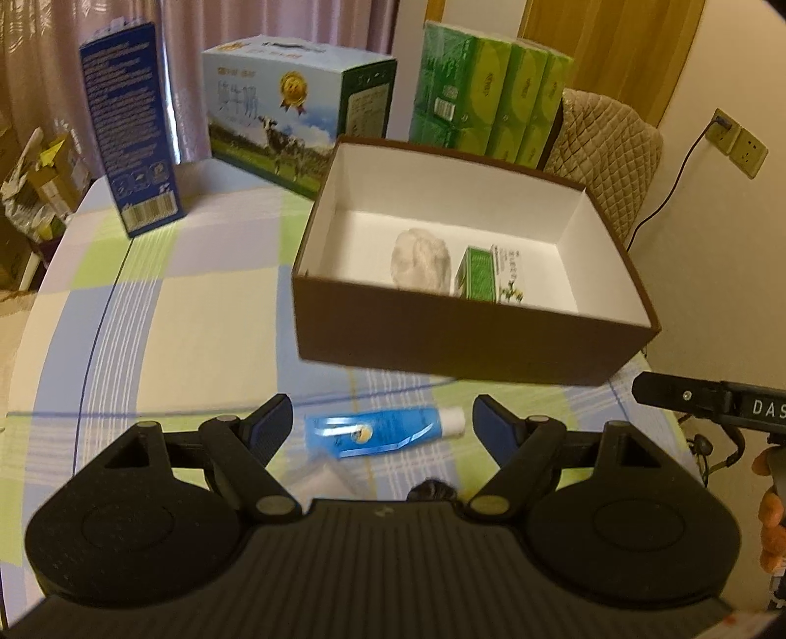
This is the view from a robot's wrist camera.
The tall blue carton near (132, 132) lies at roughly 316mm from the camera.
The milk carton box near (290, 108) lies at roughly 409mm from the camera.
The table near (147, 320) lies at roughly 348mm from the camera.
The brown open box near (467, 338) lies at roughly 303mm from the camera.
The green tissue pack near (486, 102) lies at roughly 424mm from the camera.
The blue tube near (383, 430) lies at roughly 308mm from the camera.
